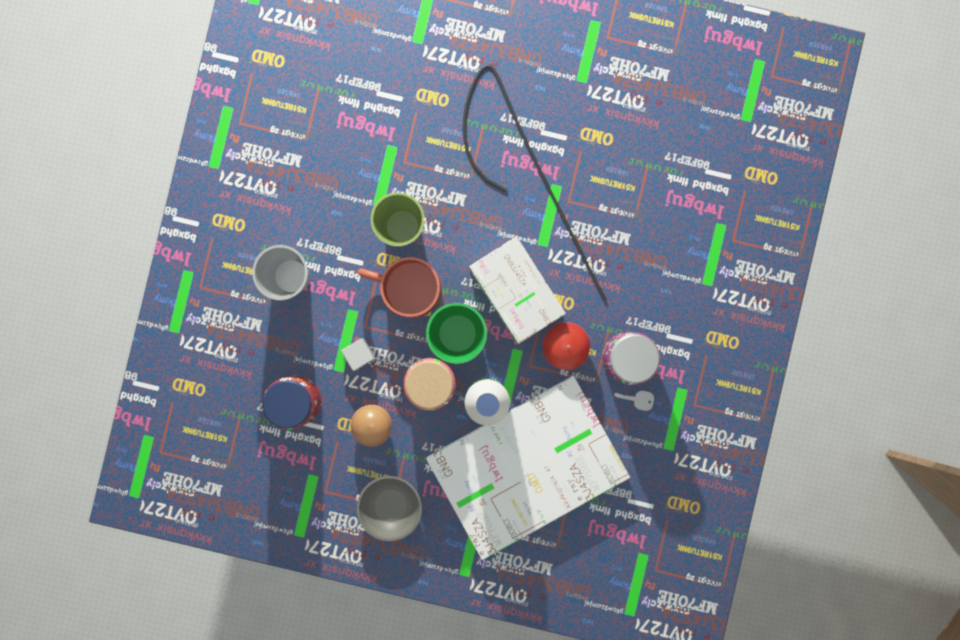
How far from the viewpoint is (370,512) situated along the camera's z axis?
1.79m

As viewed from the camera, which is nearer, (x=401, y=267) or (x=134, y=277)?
(x=401, y=267)

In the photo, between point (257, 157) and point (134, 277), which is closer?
point (257, 157)

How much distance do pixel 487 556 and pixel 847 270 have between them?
1.32 meters

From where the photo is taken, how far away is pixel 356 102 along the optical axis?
1.81 metres

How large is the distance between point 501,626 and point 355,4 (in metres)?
1.45

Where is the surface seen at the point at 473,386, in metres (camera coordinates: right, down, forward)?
(-0.008, 0.086, 1.687)

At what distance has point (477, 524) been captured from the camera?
5.818ft

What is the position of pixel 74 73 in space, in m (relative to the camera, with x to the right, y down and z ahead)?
(-0.864, -0.525, 2.763)

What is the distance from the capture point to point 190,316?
1806 mm

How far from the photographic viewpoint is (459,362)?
1.73 meters

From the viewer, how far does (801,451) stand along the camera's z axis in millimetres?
2751

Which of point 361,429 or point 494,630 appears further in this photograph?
point 494,630

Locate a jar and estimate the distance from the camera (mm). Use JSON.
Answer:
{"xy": [430, 383], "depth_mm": 1703}

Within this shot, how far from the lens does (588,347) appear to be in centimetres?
176.1

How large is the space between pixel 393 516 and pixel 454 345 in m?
0.25

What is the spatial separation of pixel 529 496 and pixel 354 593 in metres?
1.08

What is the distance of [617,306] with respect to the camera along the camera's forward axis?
180.6 cm
